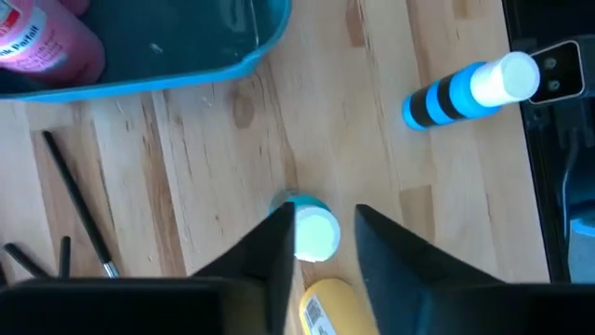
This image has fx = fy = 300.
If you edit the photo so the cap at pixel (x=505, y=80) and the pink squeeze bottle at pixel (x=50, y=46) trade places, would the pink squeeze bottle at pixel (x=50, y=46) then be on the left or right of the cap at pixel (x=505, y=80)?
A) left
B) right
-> B) right
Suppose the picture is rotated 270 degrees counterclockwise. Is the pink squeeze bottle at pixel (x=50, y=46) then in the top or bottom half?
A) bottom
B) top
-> B) top
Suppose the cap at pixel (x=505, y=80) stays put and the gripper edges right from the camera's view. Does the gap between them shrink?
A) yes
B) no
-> A) yes
